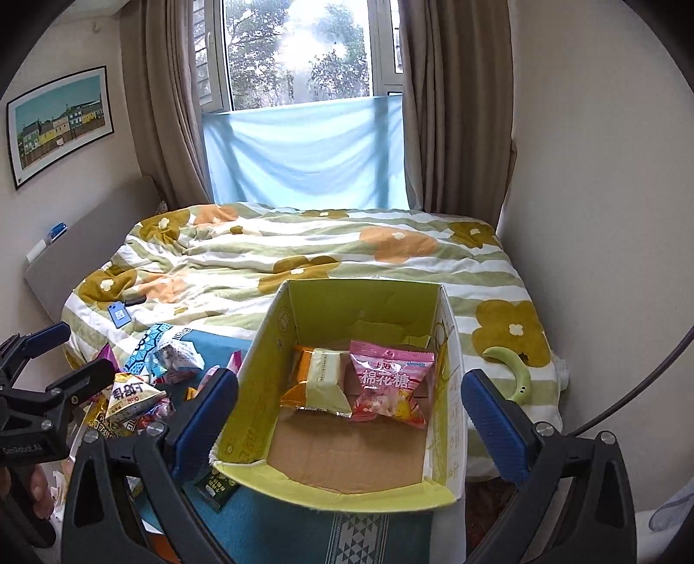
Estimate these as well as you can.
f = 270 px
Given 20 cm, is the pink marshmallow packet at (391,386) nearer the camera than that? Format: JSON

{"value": false}

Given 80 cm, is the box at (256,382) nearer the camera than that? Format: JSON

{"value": true}

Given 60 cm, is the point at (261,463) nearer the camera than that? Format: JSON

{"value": true}

